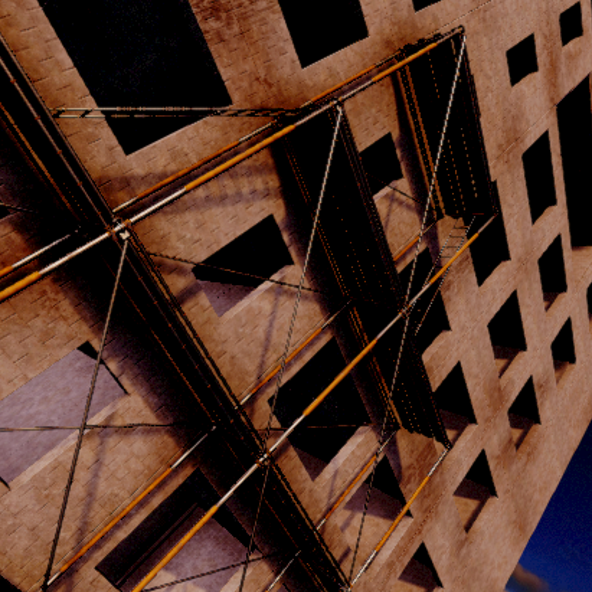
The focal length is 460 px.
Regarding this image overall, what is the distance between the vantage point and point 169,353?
7.38 m

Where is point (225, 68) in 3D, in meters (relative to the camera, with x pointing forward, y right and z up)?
(8.03, -1.18, 3.80)

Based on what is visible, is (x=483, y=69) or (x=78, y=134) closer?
(x=78, y=134)

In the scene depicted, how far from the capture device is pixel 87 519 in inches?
280

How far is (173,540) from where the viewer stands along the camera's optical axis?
1659 centimetres

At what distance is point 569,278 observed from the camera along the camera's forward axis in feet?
62.8

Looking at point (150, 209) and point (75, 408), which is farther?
point (75, 408)

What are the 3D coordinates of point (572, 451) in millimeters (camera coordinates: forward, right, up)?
(21875, 13549, -7672)

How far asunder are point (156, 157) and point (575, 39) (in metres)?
17.5

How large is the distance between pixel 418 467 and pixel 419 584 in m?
5.91

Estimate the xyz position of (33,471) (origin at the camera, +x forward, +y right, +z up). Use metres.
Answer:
(6.63, -3.81, -2.57)

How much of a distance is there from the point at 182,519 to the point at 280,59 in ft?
52.0

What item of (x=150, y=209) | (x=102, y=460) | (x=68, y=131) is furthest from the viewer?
(x=102, y=460)

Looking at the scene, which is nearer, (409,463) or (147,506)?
(147,506)

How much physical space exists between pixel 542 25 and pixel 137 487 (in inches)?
695

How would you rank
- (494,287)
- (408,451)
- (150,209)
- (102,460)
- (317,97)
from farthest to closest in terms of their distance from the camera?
(494,287) → (408,451) → (317,97) → (102,460) → (150,209)

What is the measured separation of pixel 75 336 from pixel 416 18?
10.3 m

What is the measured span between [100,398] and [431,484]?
978cm

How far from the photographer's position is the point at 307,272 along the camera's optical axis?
964 centimetres

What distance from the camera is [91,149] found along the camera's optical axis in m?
6.77

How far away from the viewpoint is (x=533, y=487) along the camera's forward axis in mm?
19090

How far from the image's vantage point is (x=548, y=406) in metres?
19.2

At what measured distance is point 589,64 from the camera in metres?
18.1
